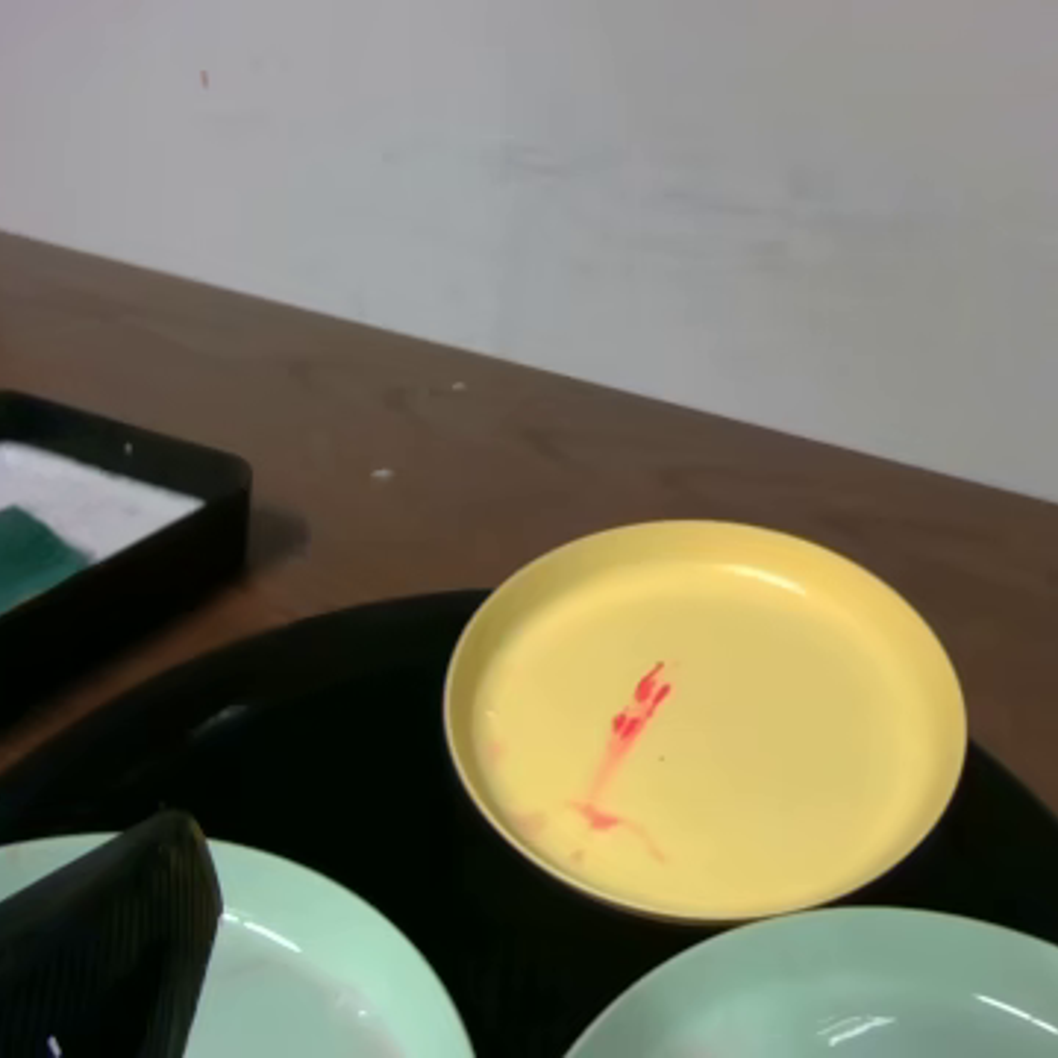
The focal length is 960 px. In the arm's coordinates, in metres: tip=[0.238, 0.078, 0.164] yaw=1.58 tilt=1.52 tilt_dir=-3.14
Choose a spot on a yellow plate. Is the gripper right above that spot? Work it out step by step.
Yellow plate: at (700, 706)
Going straight down, the gripper lands: below the image
Gap right in the image ~ 0.029 m
Gap up in the image ~ 0.217 m
Image right, in the arm's axes = (cos(yaw), sin(yaw)) = (cos(1.58), sin(1.58)) = (-0.009, 1.000)
Image up, in the arm's axes = (-sin(yaw), cos(yaw)) = (-1.000, -0.009)
Move = gap right * image right + gap up * image up = 0.029 * (-0.009, 1.000) + 0.217 * (-1.000, -0.009) = (-0.217, 0.027) m
Goal = tip + move = (0.238, 0.078) + (-0.217, 0.027) = (0.021, 0.105) m
Distance to move = sqrt((-0.217)**2 + 0.027**2) = 0.219 m
Lined up (within 0.02 m)? 0.219 >= 0.02, so no
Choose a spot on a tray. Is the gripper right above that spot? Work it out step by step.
Tray: at (327, 747)
Going straight down, the gripper lands: below the image
Gap right in the image ~ -0.103 m
Gap up in the image ~ 0.195 m
Image right, in the arm's axes = (cos(yaw), sin(yaw)) = (cos(1.58), sin(1.58)) = (-0.009, 1.000)
Image up, in the arm's axes = (-sin(yaw), cos(yaw)) = (-1.000, -0.009)
Move = gap right * image right + gap up * image up = -0.103 * (-0.009, 1.000) + 0.195 * (-1.000, -0.009) = (-0.194, -0.105) m
Goal = tip + move = (0.238, 0.078) + (-0.194, -0.105) = (0.044, -0.027) m
Distance to move = sqrt((-0.194)**2 + (-0.105)**2) = 0.221 m
Lined up (within 0.02 m)? 0.221 >= 0.02, so no
